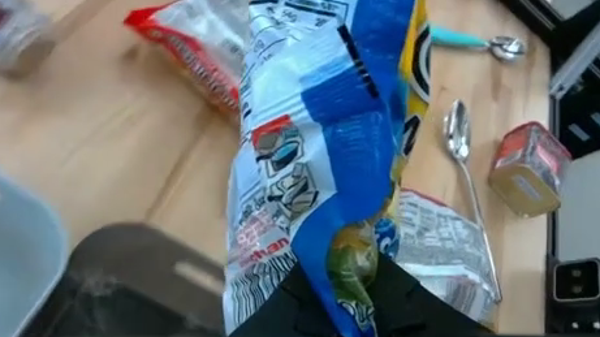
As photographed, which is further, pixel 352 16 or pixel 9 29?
pixel 9 29

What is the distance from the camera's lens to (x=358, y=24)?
8.4 centimetres

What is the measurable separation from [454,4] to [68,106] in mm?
506

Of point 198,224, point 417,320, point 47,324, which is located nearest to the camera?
point 417,320

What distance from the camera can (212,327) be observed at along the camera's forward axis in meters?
0.252

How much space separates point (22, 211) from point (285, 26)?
0.209 m

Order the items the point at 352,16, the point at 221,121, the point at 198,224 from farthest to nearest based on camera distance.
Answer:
the point at 221,121 > the point at 198,224 > the point at 352,16

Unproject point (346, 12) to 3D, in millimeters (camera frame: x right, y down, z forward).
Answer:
(9, -32, 86)

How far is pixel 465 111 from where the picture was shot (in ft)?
1.470

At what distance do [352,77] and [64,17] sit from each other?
277mm

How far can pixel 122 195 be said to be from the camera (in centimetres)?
25.8

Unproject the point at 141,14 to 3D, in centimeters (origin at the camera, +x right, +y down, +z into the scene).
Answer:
(-10.6, -10.2, 27.9)

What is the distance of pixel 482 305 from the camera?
310 millimetres

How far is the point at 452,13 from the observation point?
56.1 cm

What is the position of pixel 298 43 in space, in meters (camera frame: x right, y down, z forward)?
(0.000, -0.026, 0.088)

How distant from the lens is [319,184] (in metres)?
0.079

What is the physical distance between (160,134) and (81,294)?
11.3 cm

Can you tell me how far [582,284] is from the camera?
405mm

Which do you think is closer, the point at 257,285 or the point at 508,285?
the point at 257,285

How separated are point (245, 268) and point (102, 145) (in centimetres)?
20.9

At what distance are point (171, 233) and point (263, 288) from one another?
0.193m

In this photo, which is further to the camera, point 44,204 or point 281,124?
point 44,204

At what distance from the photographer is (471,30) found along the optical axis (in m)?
0.571
